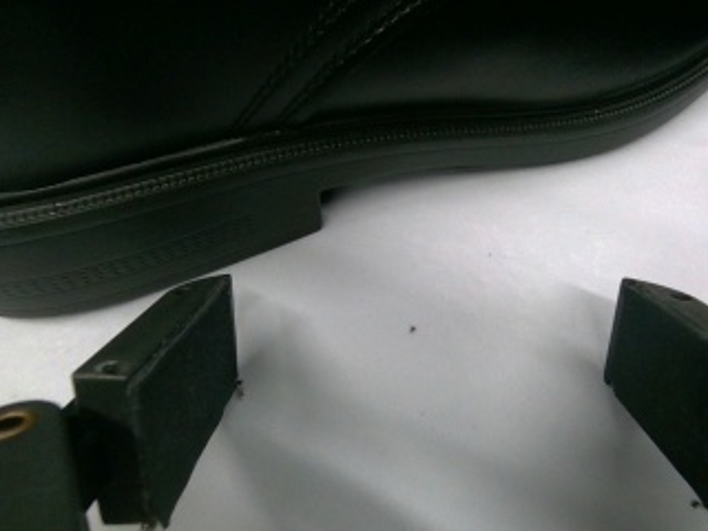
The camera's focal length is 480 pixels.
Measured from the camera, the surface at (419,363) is 5 in away.
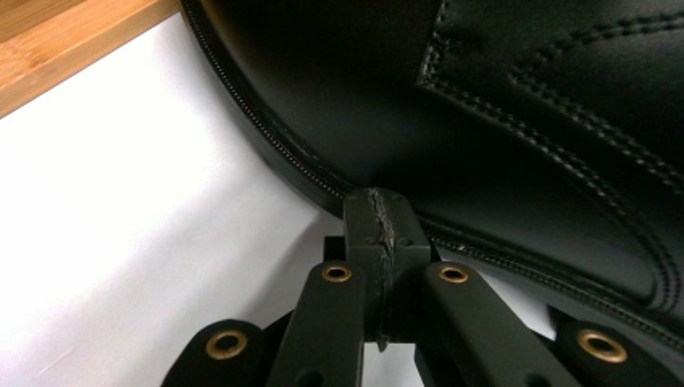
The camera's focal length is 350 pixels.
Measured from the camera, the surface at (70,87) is 6 in away.
